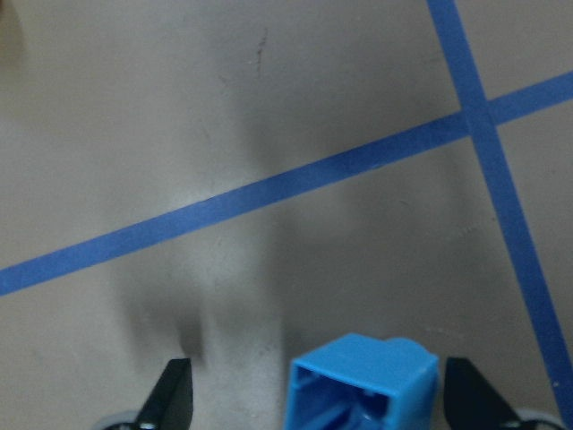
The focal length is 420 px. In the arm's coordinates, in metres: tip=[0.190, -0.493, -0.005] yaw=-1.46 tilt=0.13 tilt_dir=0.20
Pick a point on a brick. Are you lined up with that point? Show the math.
Brick: at (362, 381)
Spot straight below the gripper: (321, 365)
Error right in the picture ≈ 0.012 m
Error up in the picture ≈ 0.005 m (measured in the arm's xy plane; from this camera angle, the point appears below the landing spot)
Picture right, in the arm's axes = (cos(yaw), sin(yaw)) = (cos(-1.46), sin(-1.46)) = (0.111, -0.994)
Picture up, in the arm's axes = (-sin(yaw), cos(yaw)) = (0.994, 0.111)
Move = error right × picture right + error up × picture up = 0.012 × (0.111, -0.994) + 0.005 × (0.994, 0.111) = (0.006, -0.011) m
Goal = tip + move = (0.190, -0.493) + (0.006, -0.011) = (0.196, -0.504) m
Distance to move = √(0.006² + (-0.011)²) = 0.013 m
Lined up (within 0.02 m)? 0.013 < 0.02, so yes
